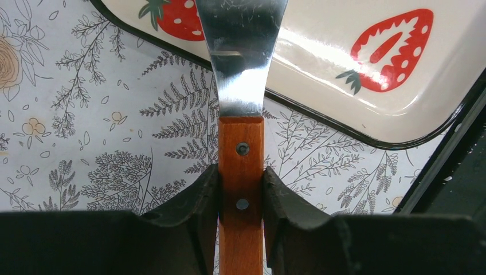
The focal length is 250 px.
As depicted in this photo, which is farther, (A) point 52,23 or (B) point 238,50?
(A) point 52,23

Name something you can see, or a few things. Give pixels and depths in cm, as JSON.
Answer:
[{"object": "spatula", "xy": [241, 131], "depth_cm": 12.2}]

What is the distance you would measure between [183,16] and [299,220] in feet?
0.489

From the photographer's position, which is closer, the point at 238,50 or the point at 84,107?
the point at 238,50

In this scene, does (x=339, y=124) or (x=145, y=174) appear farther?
(x=145, y=174)

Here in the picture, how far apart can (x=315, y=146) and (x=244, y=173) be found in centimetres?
8.9

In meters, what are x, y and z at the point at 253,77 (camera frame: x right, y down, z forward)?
(0.005, -0.031, 0.123)

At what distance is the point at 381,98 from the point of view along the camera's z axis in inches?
6.99

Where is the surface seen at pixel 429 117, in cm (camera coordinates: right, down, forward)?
(13.3, -1.7, 17.5)

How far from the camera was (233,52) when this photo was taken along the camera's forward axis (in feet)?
0.391

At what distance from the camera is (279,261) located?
0.067 m

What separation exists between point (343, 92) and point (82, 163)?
0.693ft

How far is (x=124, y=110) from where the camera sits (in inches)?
7.30

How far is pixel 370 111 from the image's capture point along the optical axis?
0.179 meters

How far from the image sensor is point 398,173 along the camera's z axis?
20.0cm

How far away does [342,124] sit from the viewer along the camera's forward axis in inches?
6.70

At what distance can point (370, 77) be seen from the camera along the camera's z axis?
173 mm

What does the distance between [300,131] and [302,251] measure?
0.144 m
